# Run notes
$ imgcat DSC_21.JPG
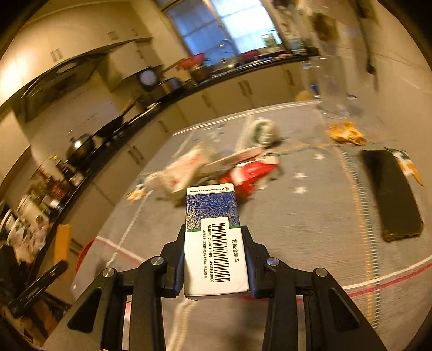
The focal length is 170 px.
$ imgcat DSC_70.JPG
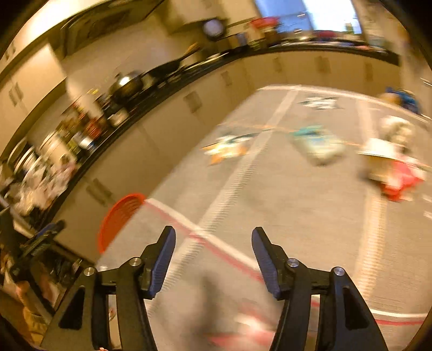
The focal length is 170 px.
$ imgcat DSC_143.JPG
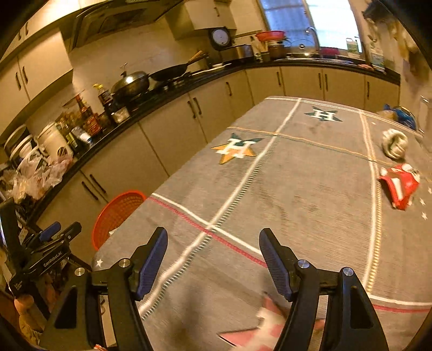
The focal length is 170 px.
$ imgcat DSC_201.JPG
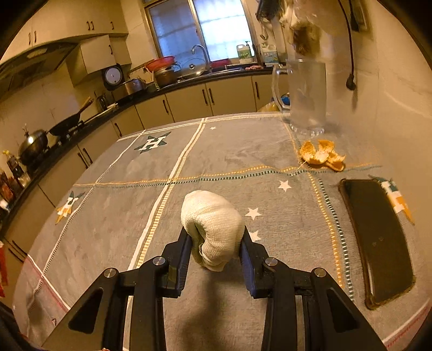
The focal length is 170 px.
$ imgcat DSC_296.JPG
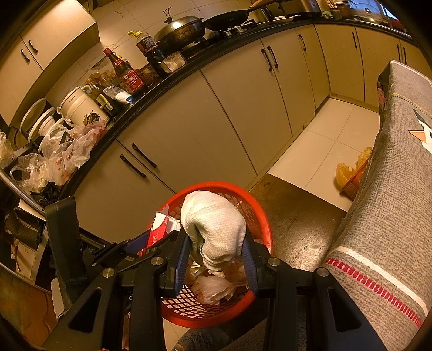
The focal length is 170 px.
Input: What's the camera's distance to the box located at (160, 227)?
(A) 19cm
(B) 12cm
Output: (A) 19cm
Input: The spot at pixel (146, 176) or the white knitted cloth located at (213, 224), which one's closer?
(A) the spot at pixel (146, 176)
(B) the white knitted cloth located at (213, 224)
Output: (B) the white knitted cloth located at (213, 224)
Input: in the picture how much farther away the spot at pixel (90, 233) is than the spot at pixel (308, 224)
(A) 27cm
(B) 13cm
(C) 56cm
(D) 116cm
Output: (A) 27cm
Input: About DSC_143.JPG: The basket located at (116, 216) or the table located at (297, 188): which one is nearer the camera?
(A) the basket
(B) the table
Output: (B) the table
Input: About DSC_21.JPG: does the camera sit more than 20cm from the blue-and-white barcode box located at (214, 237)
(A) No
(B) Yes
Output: (A) No
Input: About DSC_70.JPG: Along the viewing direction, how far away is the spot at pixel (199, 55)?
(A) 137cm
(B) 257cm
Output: (A) 137cm
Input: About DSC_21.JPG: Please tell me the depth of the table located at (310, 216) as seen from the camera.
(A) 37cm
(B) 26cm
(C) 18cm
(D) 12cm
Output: (C) 18cm
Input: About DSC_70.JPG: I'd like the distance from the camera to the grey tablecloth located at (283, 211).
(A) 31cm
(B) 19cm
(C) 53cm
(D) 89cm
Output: (B) 19cm
